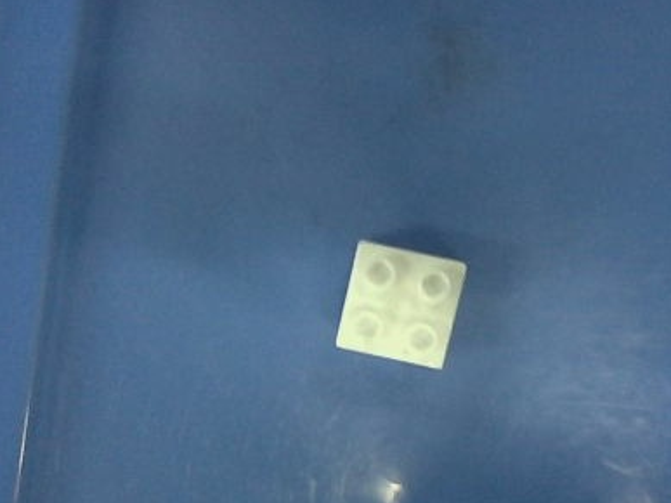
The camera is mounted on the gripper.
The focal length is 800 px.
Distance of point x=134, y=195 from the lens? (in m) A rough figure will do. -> It's about 0.27 m away.
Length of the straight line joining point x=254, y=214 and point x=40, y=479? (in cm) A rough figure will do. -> About 12 cm.
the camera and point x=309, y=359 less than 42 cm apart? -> yes
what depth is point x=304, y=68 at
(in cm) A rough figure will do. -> Looks like 26 cm.
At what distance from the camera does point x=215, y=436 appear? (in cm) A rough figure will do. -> 28 cm.
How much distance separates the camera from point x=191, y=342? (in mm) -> Around 274 mm.
